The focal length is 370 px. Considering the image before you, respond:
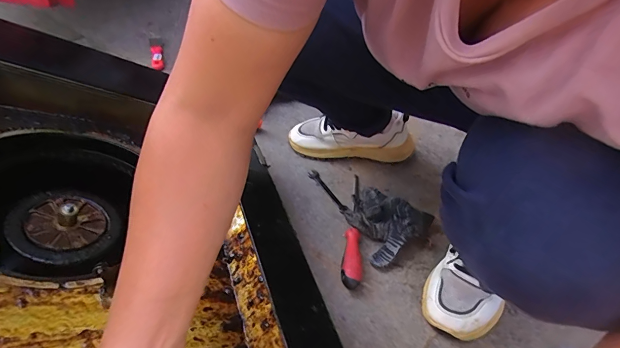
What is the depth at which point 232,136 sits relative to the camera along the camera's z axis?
0.29 meters

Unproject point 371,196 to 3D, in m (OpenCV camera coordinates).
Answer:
(0.106, 0.040, 0.645)

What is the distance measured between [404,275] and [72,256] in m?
0.45

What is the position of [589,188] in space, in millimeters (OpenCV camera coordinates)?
(147, 7, 196)

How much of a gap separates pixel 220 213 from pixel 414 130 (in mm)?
622

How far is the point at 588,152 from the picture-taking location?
7.99 inches

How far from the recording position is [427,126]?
83.0 cm

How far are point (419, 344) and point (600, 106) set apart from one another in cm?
40.9

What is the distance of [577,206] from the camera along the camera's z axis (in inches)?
7.73

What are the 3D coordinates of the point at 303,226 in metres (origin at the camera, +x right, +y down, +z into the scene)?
(-0.011, 0.091, 0.643)

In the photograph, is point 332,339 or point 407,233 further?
point 407,233

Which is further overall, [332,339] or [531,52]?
[332,339]

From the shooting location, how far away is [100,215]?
0.50 metres

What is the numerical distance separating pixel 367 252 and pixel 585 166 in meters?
0.42

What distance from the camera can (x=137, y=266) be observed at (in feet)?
0.88

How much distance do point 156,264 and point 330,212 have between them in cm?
41.3

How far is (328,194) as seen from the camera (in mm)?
683

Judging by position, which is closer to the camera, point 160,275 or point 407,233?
point 160,275

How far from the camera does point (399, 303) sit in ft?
1.76

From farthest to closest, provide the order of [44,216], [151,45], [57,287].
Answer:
[151,45], [44,216], [57,287]

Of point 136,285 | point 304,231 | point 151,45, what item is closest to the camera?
point 136,285

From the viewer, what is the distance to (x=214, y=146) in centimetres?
28.7

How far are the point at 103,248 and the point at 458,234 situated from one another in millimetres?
415
